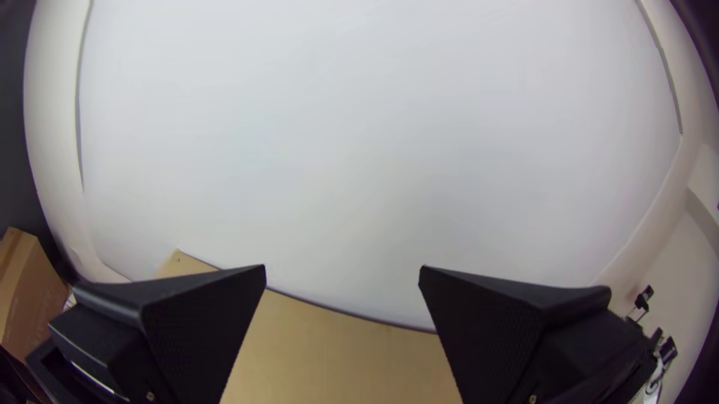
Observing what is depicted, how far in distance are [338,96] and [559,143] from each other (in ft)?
1.49

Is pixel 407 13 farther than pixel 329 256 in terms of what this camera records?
No

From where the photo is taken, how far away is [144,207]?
1.640 ft

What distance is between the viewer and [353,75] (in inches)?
13.97

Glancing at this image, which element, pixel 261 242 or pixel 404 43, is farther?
pixel 261 242

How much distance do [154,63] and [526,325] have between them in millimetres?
561

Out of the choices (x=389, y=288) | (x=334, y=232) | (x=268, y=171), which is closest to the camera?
(x=268, y=171)

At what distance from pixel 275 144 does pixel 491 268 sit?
583 millimetres

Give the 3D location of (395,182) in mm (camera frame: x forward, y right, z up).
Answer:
(451, 93, 39)

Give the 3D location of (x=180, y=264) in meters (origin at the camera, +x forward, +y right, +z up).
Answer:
(0.524, -0.391, -0.143)

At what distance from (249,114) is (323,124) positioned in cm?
12.5

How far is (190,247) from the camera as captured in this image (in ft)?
1.83

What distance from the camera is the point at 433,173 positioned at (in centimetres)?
43.9

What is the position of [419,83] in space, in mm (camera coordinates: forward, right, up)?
(355, 118, 188)

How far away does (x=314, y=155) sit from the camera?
428 millimetres

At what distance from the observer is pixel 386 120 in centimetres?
39.0

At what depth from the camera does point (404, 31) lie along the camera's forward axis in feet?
1.02

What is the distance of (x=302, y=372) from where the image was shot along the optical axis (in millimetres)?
463

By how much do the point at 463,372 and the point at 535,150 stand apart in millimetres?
500

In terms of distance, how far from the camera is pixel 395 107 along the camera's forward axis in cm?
37.9

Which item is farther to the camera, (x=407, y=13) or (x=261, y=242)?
(x=261, y=242)

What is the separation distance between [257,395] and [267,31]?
64.0 centimetres

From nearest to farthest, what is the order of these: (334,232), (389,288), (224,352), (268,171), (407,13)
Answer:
(224,352) < (407,13) < (268,171) < (334,232) < (389,288)
